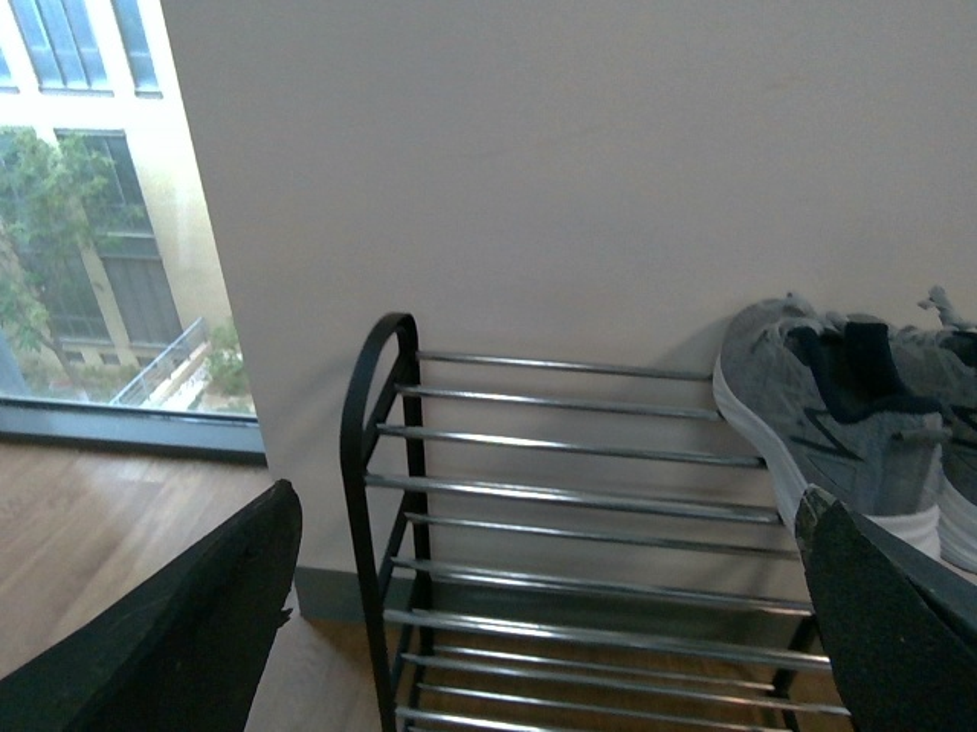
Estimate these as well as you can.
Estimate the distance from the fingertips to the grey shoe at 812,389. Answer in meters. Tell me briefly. I'd put it at 0.333 meters.
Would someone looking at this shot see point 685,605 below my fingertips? Yes.
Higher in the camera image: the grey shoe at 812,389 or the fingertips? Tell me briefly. In the camera image, the grey shoe at 812,389 appears higher than the fingertips.
